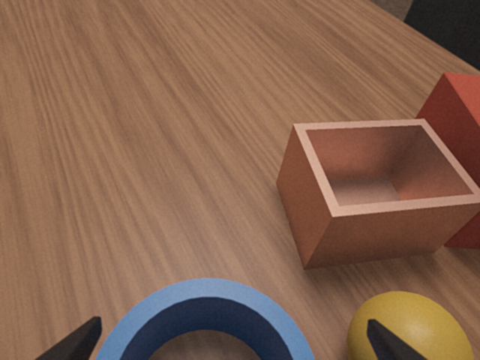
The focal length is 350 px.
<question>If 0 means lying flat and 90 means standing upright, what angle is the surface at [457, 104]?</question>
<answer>90 degrees</answer>
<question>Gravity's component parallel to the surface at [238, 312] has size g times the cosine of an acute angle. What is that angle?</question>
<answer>0 degrees</answer>
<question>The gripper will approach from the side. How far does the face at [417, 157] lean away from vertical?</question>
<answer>0 degrees</answer>
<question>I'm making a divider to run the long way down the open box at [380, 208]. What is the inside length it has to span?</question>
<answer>88 mm</answer>
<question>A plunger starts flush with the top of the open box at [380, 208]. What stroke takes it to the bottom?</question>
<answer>56 mm</answer>
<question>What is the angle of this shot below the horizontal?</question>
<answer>49 degrees</answer>
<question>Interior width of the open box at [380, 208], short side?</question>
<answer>63 mm</answer>
